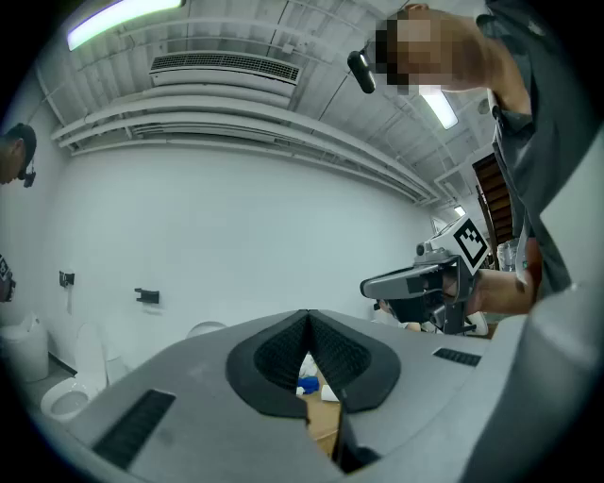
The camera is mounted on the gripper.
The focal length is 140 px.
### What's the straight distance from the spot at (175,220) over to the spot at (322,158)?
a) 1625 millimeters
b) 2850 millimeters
a

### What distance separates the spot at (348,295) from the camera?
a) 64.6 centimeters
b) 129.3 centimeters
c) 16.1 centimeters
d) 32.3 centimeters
b

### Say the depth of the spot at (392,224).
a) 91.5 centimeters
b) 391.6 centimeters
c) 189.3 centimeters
c

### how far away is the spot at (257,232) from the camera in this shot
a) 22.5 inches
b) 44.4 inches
b

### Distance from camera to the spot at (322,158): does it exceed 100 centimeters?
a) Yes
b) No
a

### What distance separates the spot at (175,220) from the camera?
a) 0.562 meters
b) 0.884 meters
b

